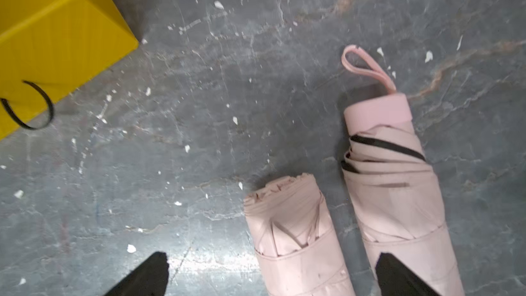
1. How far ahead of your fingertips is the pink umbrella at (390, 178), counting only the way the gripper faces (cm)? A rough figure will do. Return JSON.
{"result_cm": 7}
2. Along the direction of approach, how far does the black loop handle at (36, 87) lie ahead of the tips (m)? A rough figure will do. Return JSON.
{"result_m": 0.10}
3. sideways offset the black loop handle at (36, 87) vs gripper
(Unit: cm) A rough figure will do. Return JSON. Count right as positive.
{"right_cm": -19}
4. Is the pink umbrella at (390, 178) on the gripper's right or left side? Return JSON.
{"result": "right"}
